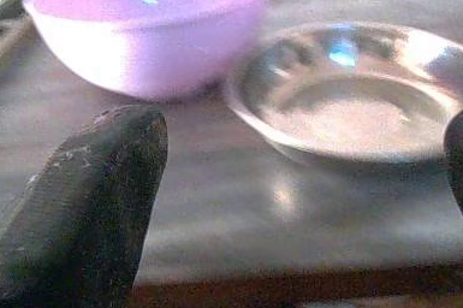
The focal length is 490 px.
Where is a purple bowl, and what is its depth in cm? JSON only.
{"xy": [152, 27], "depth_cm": 23.1}
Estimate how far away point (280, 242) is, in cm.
19.9
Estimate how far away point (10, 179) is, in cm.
23.5
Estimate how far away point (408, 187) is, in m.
0.220
